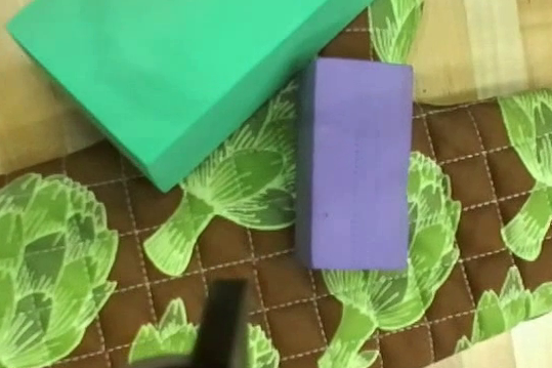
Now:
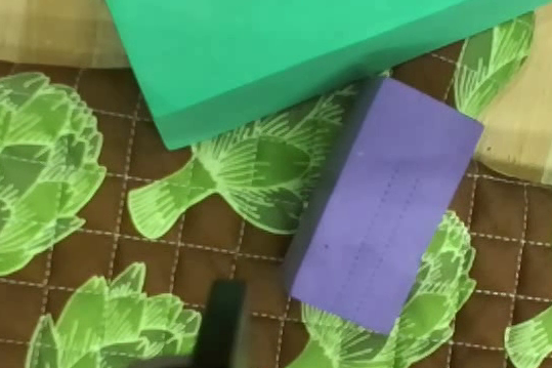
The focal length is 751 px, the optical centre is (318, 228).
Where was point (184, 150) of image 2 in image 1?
[176, 189]
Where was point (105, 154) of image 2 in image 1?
[112, 218]
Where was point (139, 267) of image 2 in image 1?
[177, 303]
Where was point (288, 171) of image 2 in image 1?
[268, 173]
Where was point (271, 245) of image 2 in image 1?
[280, 240]
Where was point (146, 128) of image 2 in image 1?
[137, 183]
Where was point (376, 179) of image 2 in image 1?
[344, 144]
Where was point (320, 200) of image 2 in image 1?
[304, 183]
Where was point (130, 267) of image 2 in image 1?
[169, 306]
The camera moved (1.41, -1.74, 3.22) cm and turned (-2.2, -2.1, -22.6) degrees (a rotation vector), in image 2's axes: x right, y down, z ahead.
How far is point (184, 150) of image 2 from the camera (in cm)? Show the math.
Match in image 1: (176, 189)
Lens distortion: small
Without the rotation = (176, 189) rotated by (2.2, 2.1, 22.6) degrees = (235, 115)
Parallax in x = 235 - 184 = 51 px
Pixels from centre = 235 - 318 = -83 px
Depth = (focal length * move right - pixels from centre * move ahead) / parallax = (751 * 1.41 - (-83) * 3.22) / 51 = (1058.91 - (-267.26)) / 51 = 1326.17 / 51 = 26.0 cm
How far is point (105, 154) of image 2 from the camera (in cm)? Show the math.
Match in image 1: (112, 218)
Lens distortion: small
Without the rotation = (112, 218) rotated by (2.2, 2.1, 22.6) degrees = (165, 117)
Parallax in x = 165 - 105 = 60 px
Pixels from centre = 165 - 318 = -153 px
Depth = (focal length * move right - pixels from centre * move ahead) / parallax = (751 * 1.41 - (-153) * 3.22) / 60 = (1058.91 - (-492.66)) / 60 = 1551.57 / 60 = 25.9 cm
